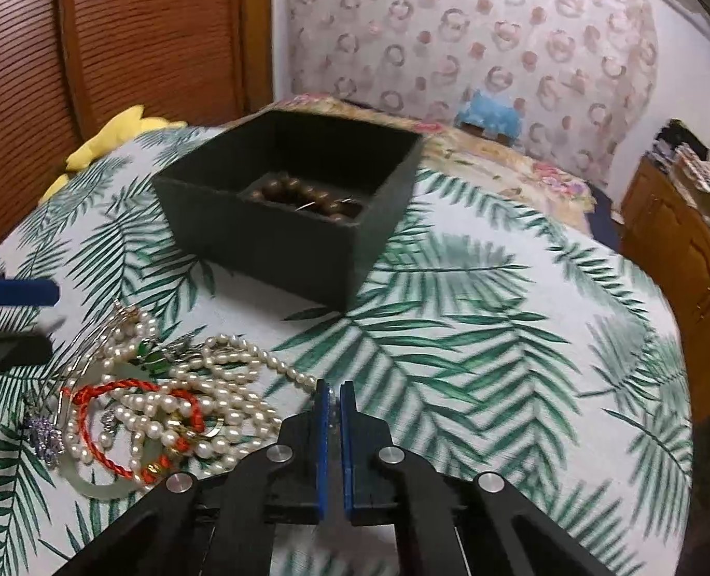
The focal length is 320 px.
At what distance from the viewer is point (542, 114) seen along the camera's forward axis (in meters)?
1.447

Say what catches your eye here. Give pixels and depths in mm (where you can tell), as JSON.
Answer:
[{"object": "pearl strand", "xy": [279, 364]}, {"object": "yellow plush toy", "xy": [118, 129], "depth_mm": 497}, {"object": "red cord bracelet", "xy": [124, 429]}, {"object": "slatted wooden door", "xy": [25, 67]}, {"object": "black open box", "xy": [283, 221], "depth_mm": 133}, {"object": "brown bead bracelet", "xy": [307, 196]}]

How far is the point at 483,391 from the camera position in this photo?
0.140 metres

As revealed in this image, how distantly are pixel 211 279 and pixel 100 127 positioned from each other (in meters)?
0.953

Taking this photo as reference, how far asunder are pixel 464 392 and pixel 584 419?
0.248 ft

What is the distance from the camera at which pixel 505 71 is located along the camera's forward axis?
139.7 cm

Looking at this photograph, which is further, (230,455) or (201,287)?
(201,287)

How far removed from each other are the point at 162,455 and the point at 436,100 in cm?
211.5

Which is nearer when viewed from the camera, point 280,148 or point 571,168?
point 280,148

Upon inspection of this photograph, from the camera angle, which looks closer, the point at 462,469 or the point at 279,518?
the point at 279,518

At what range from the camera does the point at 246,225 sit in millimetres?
144

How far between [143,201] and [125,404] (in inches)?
7.81

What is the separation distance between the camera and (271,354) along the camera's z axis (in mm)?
147

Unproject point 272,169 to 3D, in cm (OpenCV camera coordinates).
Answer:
(-7.0, -10.3, 25.6)

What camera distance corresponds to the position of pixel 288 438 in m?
0.084

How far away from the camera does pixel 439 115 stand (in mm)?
1763

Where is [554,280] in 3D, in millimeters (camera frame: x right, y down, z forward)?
(143, -8, 197)

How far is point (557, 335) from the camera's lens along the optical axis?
0.164 metres
